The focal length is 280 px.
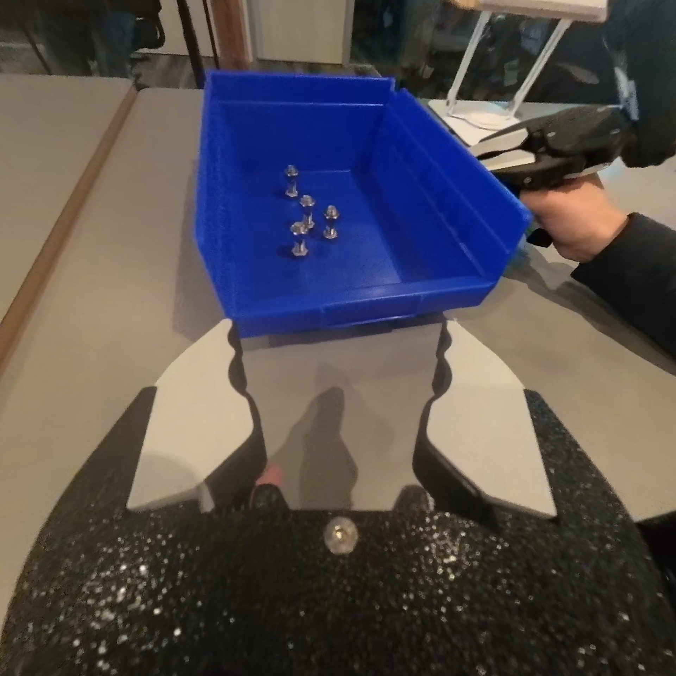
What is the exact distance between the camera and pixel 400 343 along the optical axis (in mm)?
249

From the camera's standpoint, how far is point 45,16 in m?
1.23

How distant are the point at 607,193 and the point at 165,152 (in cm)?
66.1

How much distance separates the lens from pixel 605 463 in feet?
0.67

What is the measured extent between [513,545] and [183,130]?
0.59 m

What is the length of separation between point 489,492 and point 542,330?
270 mm

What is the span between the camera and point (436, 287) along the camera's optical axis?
207 millimetres

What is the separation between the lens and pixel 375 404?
21.6 centimetres

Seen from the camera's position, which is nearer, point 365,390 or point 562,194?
point 365,390

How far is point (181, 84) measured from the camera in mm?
2394

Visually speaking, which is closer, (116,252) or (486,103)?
(116,252)

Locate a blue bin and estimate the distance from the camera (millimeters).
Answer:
(367, 303), 198 millimeters

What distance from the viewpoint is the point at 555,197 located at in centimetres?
25.2

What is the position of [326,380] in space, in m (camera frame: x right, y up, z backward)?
(-0.009, -0.033, -0.223)

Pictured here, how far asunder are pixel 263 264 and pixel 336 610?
0.917ft

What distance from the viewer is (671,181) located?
1.586 ft

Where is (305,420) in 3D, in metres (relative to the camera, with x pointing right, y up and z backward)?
(-0.024, -0.059, -0.204)

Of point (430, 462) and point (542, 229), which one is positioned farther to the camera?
point (542, 229)
